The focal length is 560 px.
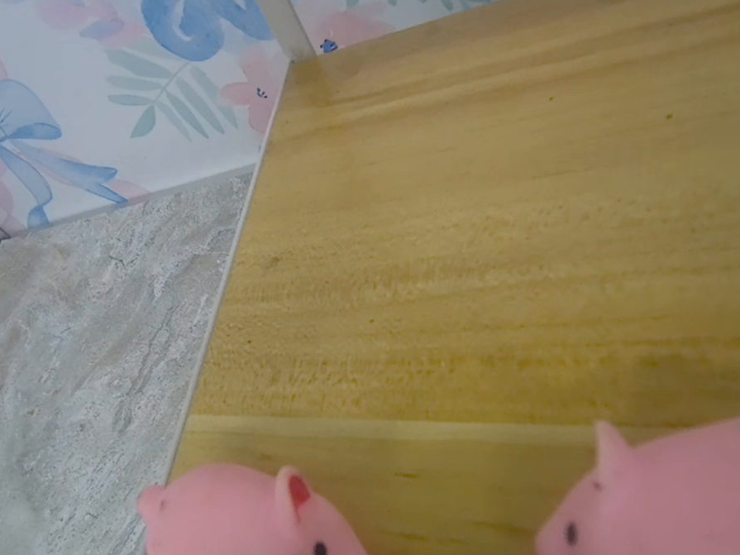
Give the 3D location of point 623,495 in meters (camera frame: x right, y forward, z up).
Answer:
(0.034, 0.079, -0.028)

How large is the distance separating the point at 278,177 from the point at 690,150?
114 millimetres

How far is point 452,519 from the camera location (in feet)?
0.358

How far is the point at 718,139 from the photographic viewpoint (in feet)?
0.451

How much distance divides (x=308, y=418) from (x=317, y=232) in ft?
0.184

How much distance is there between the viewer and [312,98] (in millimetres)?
204

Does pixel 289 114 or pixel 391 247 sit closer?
pixel 391 247

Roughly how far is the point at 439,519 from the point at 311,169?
112 mm

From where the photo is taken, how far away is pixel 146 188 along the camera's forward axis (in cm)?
54.2

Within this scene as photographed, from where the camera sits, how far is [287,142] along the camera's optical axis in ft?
0.642

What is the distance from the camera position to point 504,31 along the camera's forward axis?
0.606 ft

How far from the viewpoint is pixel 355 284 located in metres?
0.150

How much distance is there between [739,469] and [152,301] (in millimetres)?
419

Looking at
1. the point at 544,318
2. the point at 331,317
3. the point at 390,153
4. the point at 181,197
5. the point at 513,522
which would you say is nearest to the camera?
the point at 513,522

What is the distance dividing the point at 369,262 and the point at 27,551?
34.0 centimetres

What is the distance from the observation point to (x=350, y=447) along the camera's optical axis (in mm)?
124

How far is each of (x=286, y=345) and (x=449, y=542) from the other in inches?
2.49

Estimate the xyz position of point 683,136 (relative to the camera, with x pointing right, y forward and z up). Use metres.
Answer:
(0.071, 0.141, 0.030)

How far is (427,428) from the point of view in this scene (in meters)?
0.121

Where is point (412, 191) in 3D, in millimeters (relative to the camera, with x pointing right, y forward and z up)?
(10, 162, 22)

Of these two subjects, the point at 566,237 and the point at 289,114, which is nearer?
the point at 566,237

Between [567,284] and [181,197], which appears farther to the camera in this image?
[181,197]

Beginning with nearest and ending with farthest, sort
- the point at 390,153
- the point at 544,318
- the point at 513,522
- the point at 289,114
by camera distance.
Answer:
the point at 513,522 → the point at 544,318 → the point at 390,153 → the point at 289,114
